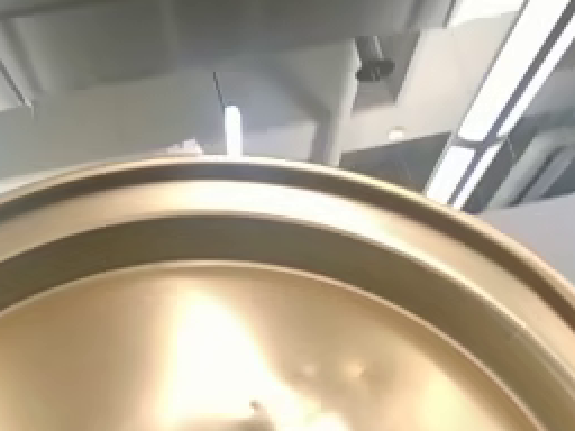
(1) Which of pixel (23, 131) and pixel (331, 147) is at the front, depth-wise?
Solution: pixel (23, 131)
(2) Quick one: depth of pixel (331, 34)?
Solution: approx. 2.75m
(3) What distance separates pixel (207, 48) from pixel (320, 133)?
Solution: approx. 1.61m
